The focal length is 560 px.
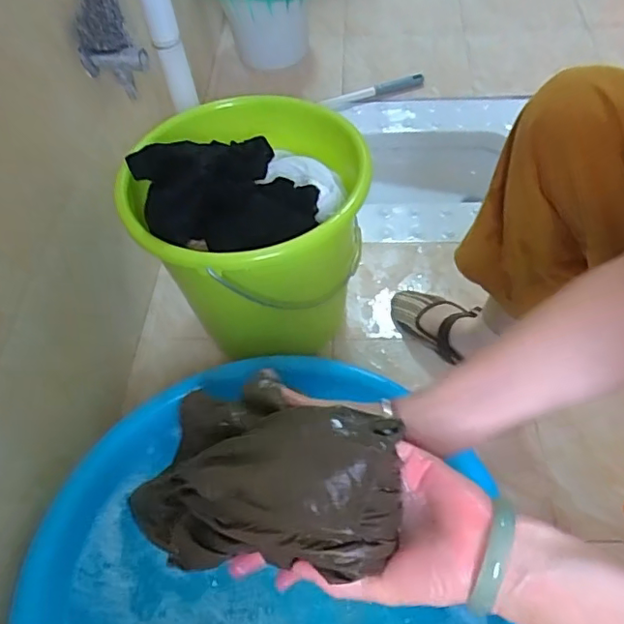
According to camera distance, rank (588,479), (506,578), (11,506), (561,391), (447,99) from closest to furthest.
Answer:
(506,578)
(561,391)
(11,506)
(588,479)
(447,99)

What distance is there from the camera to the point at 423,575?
0.33 meters

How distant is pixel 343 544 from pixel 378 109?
1070 millimetres

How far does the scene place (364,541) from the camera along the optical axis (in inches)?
13.36

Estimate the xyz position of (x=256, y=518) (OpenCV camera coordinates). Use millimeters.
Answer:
(-34, 129, 358)

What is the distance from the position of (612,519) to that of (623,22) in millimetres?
1207

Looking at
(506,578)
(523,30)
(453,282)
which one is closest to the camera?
(506,578)

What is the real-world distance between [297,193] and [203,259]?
17.0 centimetres

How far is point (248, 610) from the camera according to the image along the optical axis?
1.937ft

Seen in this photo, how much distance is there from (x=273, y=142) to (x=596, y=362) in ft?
1.90

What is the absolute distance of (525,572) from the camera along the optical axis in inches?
11.90

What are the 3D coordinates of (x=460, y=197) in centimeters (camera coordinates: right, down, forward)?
(32.6, -25.2, 121.8)

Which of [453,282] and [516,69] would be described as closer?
[453,282]

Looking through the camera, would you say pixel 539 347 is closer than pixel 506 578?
No

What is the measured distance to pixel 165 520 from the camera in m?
0.46

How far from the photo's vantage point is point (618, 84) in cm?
43.8

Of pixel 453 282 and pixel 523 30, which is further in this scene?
pixel 523 30

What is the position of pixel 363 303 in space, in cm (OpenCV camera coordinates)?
(8.7, -1.5, 95.1)

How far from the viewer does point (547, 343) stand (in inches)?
15.05

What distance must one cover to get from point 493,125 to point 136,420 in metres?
0.96

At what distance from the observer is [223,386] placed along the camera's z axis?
0.69 metres

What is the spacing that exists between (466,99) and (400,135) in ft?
0.57

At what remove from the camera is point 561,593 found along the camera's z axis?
29.0 cm
